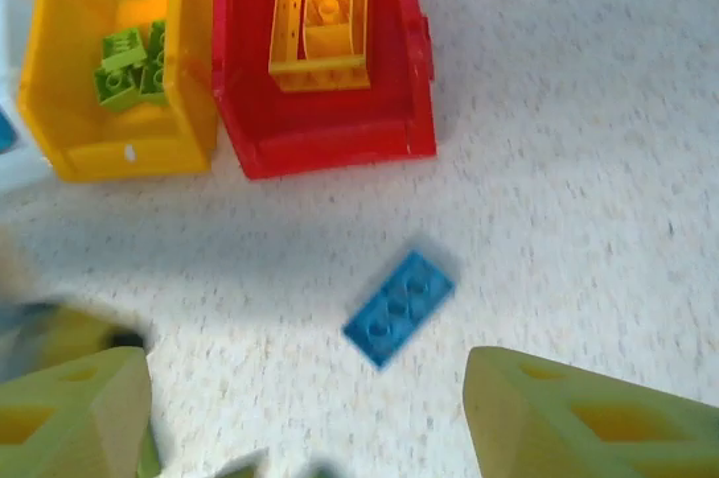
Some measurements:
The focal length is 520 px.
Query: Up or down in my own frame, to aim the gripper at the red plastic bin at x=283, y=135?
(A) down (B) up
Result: A
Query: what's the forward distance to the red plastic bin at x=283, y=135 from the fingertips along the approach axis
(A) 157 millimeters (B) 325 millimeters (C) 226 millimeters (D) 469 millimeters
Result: C
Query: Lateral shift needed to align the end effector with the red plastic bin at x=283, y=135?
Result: 11 millimeters to the left.
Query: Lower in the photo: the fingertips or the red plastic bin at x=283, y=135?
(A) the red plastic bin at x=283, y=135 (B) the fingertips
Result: B
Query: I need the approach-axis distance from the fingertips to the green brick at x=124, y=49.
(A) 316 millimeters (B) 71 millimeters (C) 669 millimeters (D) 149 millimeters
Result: A
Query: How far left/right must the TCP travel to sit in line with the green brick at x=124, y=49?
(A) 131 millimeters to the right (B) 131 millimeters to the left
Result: B
